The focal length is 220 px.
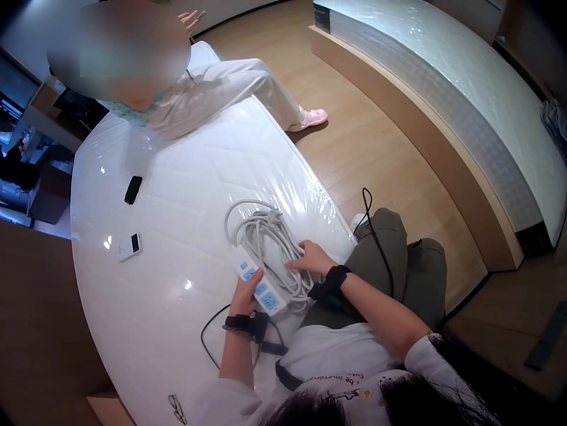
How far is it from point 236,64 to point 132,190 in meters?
0.648

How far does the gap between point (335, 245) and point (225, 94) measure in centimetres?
62.1

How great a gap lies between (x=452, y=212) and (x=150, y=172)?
54.43 inches

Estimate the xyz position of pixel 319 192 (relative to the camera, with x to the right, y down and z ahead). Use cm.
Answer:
(9.5, -5.3, 56.6)

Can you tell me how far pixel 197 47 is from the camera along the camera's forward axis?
3.112 ft

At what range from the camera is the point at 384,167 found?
1073 millimetres

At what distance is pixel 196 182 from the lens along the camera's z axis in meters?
0.634

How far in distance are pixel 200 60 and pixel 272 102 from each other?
0.536m

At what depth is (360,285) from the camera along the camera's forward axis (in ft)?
1.171

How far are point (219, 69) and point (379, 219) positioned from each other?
804mm

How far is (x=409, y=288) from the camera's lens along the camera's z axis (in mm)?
434

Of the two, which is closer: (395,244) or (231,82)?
(395,244)

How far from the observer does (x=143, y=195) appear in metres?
0.669

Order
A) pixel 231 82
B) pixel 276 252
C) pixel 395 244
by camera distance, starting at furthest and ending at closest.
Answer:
pixel 231 82
pixel 276 252
pixel 395 244

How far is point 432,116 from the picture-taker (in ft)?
2.689

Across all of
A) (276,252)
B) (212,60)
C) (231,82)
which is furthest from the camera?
(212,60)

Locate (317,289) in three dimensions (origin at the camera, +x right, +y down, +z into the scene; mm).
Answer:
(69, 152, 410)

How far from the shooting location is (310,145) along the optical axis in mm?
1131

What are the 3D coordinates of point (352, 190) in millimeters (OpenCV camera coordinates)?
(357, -119, 1092)

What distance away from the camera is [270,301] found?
44.3 centimetres

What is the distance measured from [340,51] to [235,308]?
1490mm

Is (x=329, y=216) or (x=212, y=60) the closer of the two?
(x=329, y=216)
